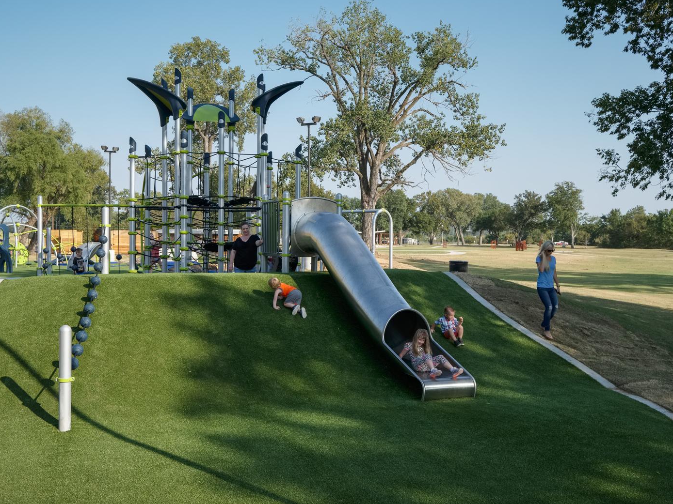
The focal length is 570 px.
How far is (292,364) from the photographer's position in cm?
919

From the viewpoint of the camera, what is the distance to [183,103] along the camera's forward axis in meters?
14.4

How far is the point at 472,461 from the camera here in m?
6.14

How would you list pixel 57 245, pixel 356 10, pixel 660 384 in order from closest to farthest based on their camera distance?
pixel 660 384 < pixel 57 245 < pixel 356 10

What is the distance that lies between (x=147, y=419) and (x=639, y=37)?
17924 millimetres

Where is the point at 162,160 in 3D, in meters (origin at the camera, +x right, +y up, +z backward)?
(-4.62, 2.43, -14.88)

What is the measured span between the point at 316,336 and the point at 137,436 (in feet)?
13.4

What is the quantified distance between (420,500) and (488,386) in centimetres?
478

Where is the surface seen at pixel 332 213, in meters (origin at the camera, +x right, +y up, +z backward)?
(-0.08, 0.82, -12.21)

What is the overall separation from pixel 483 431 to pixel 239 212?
41.4 ft

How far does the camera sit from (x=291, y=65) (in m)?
33.2

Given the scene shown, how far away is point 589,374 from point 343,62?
2593 cm

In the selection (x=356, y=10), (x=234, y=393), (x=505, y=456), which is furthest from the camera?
(x=356, y=10)

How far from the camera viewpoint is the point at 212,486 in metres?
5.20

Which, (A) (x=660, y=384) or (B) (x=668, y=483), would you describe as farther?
(A) (x=660, y=384)

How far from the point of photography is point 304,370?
9113 mm

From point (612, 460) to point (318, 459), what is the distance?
3.13 m

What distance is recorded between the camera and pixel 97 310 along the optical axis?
9250mm

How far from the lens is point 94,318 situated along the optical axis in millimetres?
9065

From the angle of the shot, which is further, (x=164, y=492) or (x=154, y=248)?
(x=154, y=248)

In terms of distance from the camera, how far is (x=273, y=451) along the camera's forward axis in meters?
6.20

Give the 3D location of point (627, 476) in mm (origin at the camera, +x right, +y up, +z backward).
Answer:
(2880, -2236, -5886)

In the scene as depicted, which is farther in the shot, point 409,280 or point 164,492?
point 409,280
